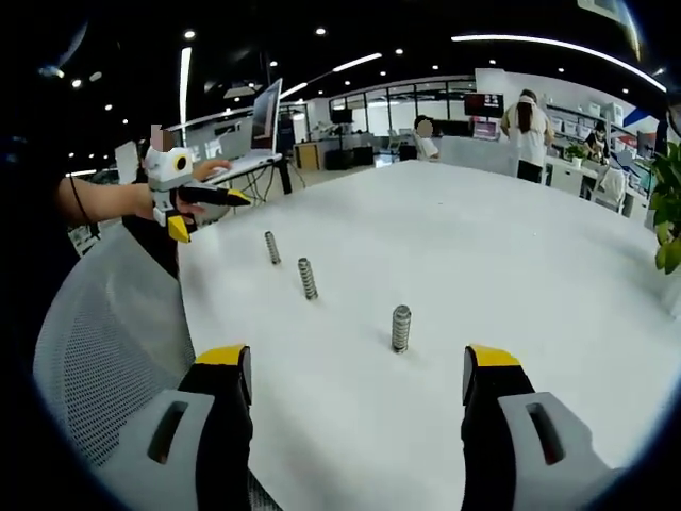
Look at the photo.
Is point <271, 364> less than 10 centimeters out from the lens? Reply YES or NO.
=> NO
Is point <431, 108> more distant from the camera than 300 centimeters? Reply YES or NO.
=> YES
What's the camera depth reading for point <461, 89>? Reply in plain English.
=> Roughly 396.1 centimeters from the viewpoint.
How far from the camera would you say point <345, 297> is? Reply in plain English.
=> I'd say 28.6 centimeters.
How far is point <345, 297> from point <461, 89>? Reply in plain English.
=> About 610.0 centimeters, straight-line.
Quick check: how far is point <241, 300> from point <431, 108>? Reply in plain English.
=> Just about 624.9 centimeters.
What's the depth to point <494, 310>? Reply in plain English.
=> That's 22.8 centimeters.
What distance is point <333, 297> from the camera at? Reply in plain English.
=> I'd say 28.8 centimeters.
